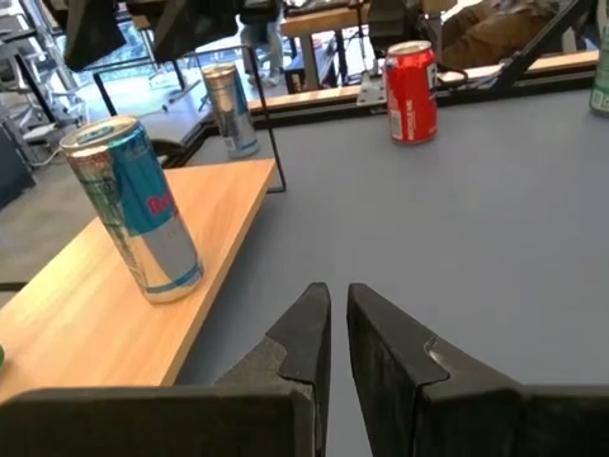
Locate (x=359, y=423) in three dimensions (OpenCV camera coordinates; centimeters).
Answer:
(3.4, 12.2, 25.5)

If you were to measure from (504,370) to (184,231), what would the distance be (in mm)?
246

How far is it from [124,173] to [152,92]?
4.081m

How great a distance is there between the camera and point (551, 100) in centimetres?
60.9

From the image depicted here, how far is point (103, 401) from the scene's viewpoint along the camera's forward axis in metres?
0.035

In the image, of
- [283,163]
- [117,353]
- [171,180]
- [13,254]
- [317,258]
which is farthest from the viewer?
[13,254]

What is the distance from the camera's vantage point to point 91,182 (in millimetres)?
266

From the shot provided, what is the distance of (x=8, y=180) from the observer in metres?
2.949

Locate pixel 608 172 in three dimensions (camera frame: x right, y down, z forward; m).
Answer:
(0.319, -0.059, 0.431)

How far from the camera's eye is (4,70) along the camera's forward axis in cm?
349.6

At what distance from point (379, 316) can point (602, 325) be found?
0.917ft

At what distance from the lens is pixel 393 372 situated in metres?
0.067

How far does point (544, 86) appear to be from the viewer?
62.3cm

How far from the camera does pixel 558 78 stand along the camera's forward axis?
62.3cm

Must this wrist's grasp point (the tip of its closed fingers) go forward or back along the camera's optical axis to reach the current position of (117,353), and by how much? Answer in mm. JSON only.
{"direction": "forward", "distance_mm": 171}

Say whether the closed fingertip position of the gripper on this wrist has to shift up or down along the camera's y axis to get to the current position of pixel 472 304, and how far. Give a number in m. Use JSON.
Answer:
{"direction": "down", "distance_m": 0.039}

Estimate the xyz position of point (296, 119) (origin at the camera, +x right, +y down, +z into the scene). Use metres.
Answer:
(-0.015, -0.194, 0.737)

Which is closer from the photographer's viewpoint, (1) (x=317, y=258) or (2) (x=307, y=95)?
(1) (x=317, y=258)

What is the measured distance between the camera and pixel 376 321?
0.264 feet

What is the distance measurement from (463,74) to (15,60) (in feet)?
13.151

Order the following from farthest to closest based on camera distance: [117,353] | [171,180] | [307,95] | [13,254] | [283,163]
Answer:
[13,254] > [307,95] > [283,163] > [171,180] > [117,353]

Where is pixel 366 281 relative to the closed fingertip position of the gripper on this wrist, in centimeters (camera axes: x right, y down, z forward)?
(4.6, 2.7, 25.8)

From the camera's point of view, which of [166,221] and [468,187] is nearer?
[166,221]

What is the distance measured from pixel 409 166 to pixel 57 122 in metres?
4.004

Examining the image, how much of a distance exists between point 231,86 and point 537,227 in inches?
17.42

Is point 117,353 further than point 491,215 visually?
No

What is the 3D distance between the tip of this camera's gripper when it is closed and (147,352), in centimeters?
21.3
